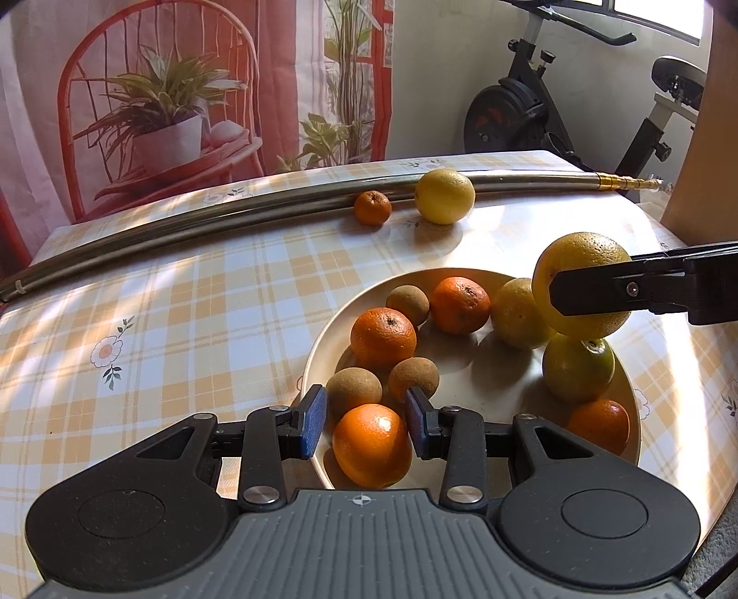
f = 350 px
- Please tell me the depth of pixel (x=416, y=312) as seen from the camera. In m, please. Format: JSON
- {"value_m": 0.206}
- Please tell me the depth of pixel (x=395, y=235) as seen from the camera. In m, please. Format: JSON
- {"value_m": 0.310}
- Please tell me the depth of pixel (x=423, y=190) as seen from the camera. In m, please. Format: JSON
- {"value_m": 0.302}
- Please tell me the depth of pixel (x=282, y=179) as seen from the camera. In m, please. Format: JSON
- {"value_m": 0.413}
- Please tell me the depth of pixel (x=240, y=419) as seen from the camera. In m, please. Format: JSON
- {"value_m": 0.180}
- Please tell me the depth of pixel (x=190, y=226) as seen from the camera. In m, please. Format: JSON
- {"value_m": 0.293}
